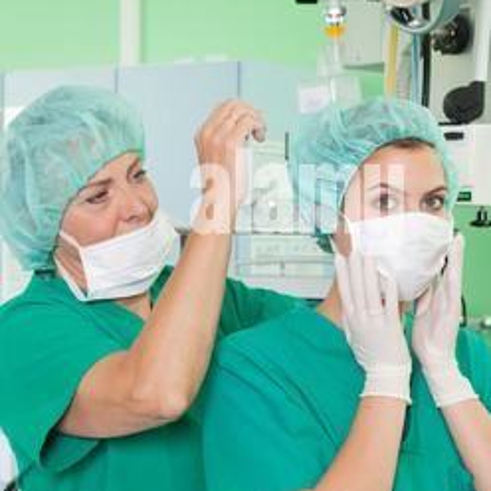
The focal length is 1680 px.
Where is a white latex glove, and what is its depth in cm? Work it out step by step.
Pixel: (442, 333)
Opposite edges: (440, 406), (456, 236)
Size in pixels = sqrt((456 - 440)^2 + (406 - 236)^2) = 171 px
True size ≈ 21.9 cm
Distance from the camera = focal length * true size / size in pixels = 1680 * 21.9 / 171 = 215.2 cm
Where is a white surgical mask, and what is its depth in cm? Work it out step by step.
Pixel: (123, 262)
Opposite edges: (70, 288), (175, 234)
Size in pixels = sqrt((175 - 70)^2 + (288 - 234)^2) = 118 px
True size ≈ 16.4 cm
Distance from the camera = focal length * true size / size in pixels = 1680 * 16.4 / 118 = 233.5 cm
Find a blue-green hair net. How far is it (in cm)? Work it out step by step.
Pixel: (349, 149)
Opposite edges: (292, 181), (432, 115)
Size in pixels = sqrt((432 - 292)^2 + (181 - 115)^2) = 155 px
True size ≈ 20.5 cm
Distance from the camera = focal length * true size / size in pixels = 1680 * 20.5 / 155 = 222.2 cm
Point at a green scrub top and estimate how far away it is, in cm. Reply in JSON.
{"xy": [299, 444], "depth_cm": 207.1}
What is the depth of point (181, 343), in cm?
209.7
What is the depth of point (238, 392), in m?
2.098
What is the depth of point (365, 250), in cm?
213.5
